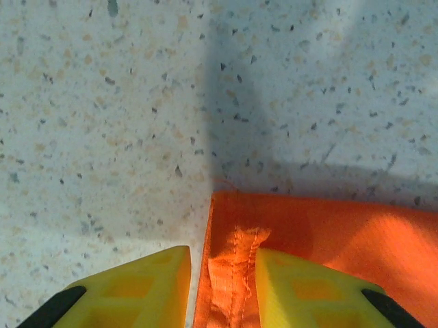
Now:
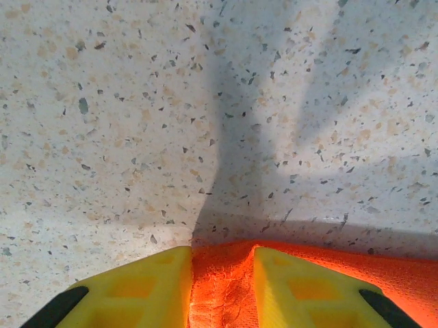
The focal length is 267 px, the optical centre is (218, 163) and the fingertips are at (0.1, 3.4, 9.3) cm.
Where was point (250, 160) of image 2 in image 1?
[293, 83]
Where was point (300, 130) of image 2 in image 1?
[353, 50]
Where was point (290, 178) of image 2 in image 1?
[336, 107]
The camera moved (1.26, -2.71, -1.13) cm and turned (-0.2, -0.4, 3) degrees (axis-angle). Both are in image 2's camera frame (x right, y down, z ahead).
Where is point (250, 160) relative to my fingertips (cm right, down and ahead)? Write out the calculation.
Same point in image 1: (293, 83)
Lens distortion: small
With the camera's turn undone = (293, 83) rotated by (0.2, 0.4, -3) degrees = (291, 78)
Parallax in y = 78 - 160 = -82 px
Pixels from centre = 78 - 163 = -85 px
Depth = (focal length * move down - pixels from centre * move ahead) / parallax = (267 * (-2.71) - (-85) * (-1.13)) / (-82) = (-723.57 - 96.05) / (-82) = -819.62 / (-82) = 10.0 cm
Right of the camera = (x - centre x) * depth / focal length = (250 - 218) * 10.0 / 267 = 1.2 cm
Down from the camera = (y - centre y) * depth / focal length = (160 - 163) * 10.0 / 267 = -0.1 cm
From the fingertips = (right, down, depth) - fingertips = (1.2, -0.1, 10.0) - (0.1, 3.4, 9.3) = (1.1, -3.5, 0.7) cm
If I closed now, would that point be between the fingertips? no
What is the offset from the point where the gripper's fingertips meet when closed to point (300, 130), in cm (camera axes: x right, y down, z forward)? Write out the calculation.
Same point in image 1: (353, 50)
Lens distortion: small
With the camera's turn undone = (353, 50) rotated by (0.2, 0.4, -3) degrees = (349, 42)
Parallax in y = 42 - 130 = -88 px
Pixels from centre = 42 - 163 = -121 px
Depth = (focal length * move down - pixels from centre * move ahead) / parallax = (267 * (-2.71) - (-121) * (-1.13)) / (-88) = (-723.57 - 136.73) / (-88) = -860.3 / (-88) = 9.8 cm
Right of the camera = (x - centre x) * depth / focal length = (300 - 218) * 9.8 / 267 = 3.0 cm
Down from the camera = (y - centre y) * depth / focal length = (130 - 163) * 9.8 / 267 = -1.2 cm
From the fingertips = (right, down, depth) - fingertips = (3.0, -1.2, 9.8) - (0.1, 3.4, 9.3) = (2.9, -4.6, 0.5) cm
If I closed now, would that point be between the fingertips? no
